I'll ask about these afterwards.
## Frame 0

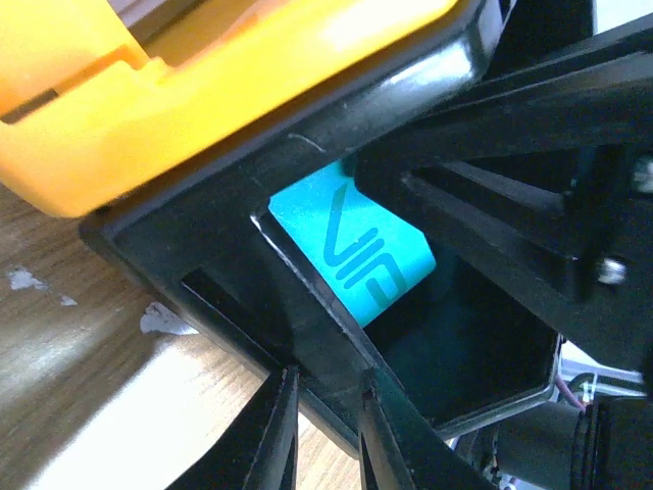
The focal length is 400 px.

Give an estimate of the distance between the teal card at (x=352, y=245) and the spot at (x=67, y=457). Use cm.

8.7

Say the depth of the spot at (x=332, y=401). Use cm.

9.9

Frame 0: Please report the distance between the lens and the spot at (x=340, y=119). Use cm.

5.4

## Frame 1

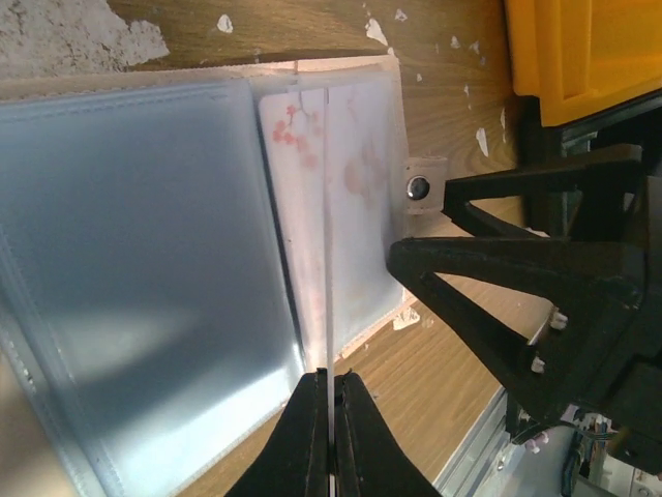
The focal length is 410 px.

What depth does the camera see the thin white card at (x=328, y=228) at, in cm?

13.7

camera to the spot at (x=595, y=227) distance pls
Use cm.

16.7

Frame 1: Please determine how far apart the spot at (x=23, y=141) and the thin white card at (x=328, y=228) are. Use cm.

8.5

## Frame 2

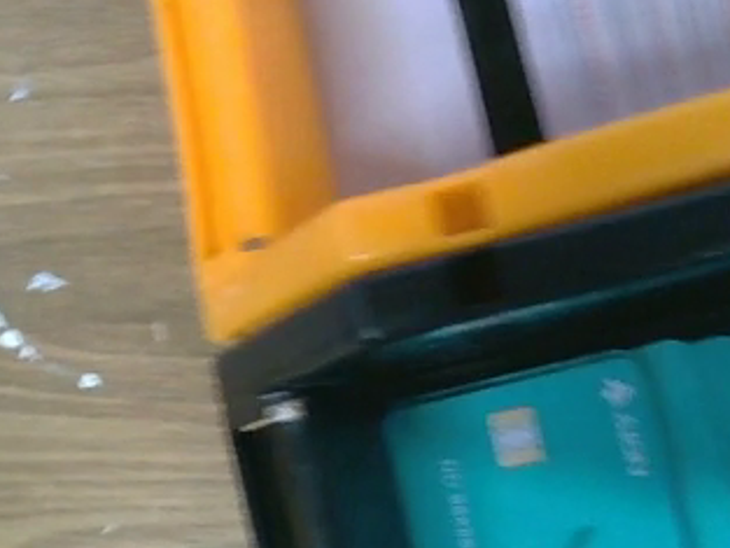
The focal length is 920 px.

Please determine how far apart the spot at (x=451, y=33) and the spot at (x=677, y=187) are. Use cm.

8.6

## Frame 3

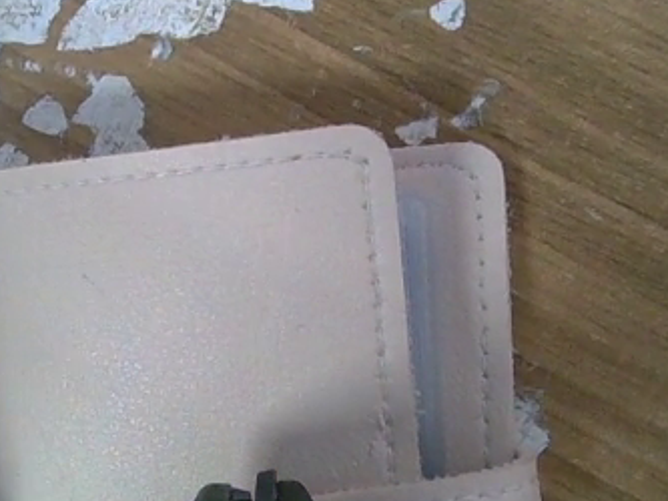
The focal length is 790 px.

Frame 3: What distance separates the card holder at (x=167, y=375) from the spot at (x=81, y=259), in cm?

1.9

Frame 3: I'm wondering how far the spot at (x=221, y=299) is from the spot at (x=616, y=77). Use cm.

5.7

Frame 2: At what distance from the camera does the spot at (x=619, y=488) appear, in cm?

17.0

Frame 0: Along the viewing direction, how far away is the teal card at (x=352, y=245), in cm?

11.8

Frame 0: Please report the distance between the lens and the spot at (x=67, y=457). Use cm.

9.0

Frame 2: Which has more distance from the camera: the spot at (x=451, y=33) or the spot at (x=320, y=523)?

spot at (x=451, y=33)

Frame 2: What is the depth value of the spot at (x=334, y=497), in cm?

16.0

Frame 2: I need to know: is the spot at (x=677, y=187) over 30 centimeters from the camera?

no

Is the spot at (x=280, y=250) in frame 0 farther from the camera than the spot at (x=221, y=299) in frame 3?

no

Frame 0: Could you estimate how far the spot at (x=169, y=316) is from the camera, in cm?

10.8

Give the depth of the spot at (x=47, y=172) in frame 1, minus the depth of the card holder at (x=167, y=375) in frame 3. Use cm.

-2.1

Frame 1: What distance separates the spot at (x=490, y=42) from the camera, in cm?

22.7

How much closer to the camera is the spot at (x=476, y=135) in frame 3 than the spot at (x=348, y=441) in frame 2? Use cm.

6.2

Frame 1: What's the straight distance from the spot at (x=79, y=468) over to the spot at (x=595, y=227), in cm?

19.4

